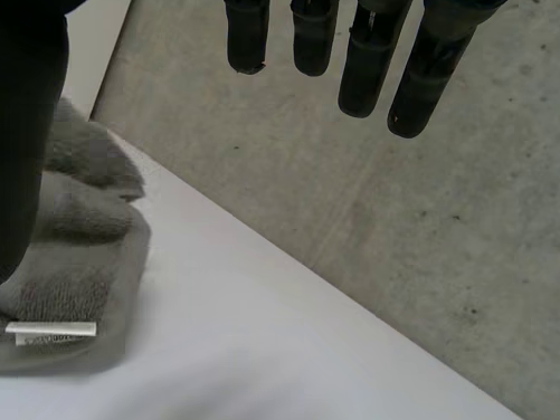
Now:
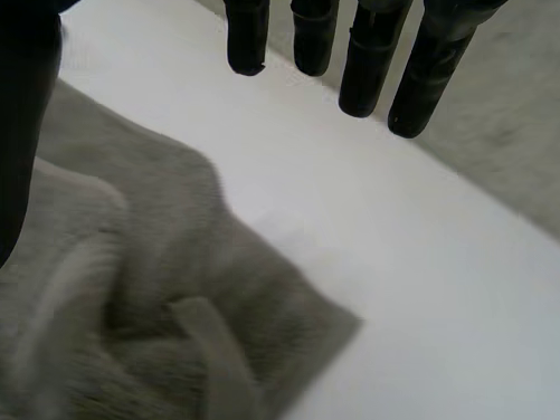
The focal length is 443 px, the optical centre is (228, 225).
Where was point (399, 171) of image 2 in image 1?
[369, 350]
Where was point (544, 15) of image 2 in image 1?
[493, 202]
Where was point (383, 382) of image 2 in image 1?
out of view
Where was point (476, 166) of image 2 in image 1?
[448, 345]
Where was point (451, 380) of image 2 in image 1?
out of view
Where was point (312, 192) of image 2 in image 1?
[276, 377]
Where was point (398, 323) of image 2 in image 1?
out of view
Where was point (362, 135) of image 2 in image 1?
[328, 308]
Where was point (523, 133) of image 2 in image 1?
[491, 313]
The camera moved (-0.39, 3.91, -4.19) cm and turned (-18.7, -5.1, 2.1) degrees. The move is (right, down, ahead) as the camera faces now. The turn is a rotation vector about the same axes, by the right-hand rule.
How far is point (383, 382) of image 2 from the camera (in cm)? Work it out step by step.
Same point in image 1: out of view, so can't triangulate
Estimated depth ≈ 36.9 cm
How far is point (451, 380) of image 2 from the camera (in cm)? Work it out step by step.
Same point in image 1: out of view, so can't triangulate
Estimated depth ≈ 38.4 cm
